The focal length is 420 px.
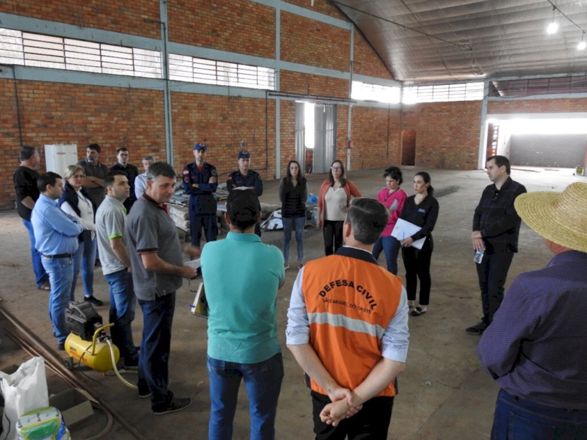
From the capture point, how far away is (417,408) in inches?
112

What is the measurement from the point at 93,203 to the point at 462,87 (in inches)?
682

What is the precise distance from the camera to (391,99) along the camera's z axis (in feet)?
63.8

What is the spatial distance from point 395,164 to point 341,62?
628 centimetres

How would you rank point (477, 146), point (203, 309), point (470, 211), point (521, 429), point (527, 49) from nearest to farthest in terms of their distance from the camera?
point (521, 429), point (203, 309), point (470, 211), point (527, 49), point (477, 146)

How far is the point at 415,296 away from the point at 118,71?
9.15 metres

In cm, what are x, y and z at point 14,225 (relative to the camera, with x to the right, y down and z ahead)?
(-535, 10, 800)

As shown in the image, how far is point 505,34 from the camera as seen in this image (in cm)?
1419

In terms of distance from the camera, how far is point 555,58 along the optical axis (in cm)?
1510

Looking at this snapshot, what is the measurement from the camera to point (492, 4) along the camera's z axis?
42.2 ft

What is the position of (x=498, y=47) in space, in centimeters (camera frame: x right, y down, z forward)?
(740, -624, 1509)

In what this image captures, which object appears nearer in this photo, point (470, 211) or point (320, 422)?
point (320, 422)

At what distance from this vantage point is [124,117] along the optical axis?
10.5 metres

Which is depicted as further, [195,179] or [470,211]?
[470,211]

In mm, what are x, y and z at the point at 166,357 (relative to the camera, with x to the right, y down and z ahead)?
(-818, 888, 2691)

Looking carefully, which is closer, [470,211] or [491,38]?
[470,211]

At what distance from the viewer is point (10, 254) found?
6195mm

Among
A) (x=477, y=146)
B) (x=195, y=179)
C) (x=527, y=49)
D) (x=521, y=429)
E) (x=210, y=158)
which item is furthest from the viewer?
(x=477, y=146)

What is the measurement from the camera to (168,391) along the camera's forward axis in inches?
109

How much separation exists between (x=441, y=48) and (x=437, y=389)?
15.7m

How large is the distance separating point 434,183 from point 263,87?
6.67 meters

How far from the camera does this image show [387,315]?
1.57 metres

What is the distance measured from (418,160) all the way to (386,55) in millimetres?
5333
